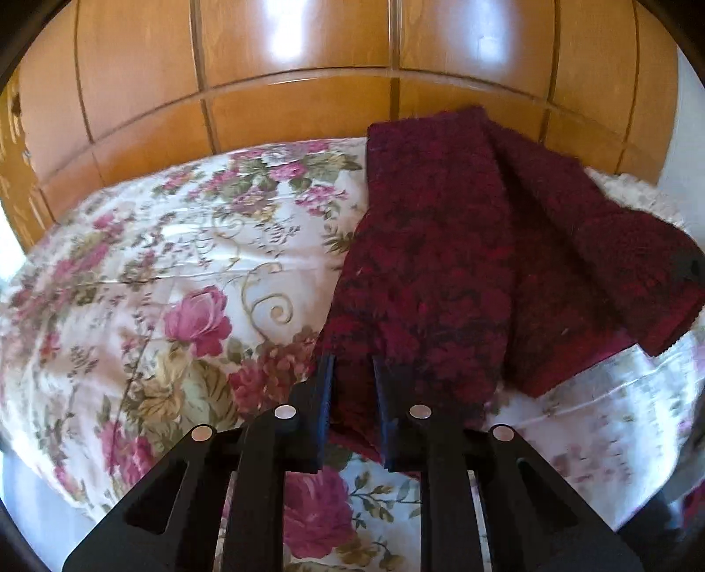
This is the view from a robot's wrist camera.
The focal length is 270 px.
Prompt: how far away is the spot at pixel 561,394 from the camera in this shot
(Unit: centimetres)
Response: 11.9 cm

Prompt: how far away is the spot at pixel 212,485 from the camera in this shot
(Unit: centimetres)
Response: 5.1 cm

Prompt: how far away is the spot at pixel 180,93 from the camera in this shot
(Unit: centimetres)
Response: 36.5 cm

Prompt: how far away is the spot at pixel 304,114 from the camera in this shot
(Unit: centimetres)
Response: 45.8 cm

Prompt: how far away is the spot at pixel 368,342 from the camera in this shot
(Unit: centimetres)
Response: 12.4 cm

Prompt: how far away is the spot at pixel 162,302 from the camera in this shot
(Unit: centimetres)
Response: 18.2 cm

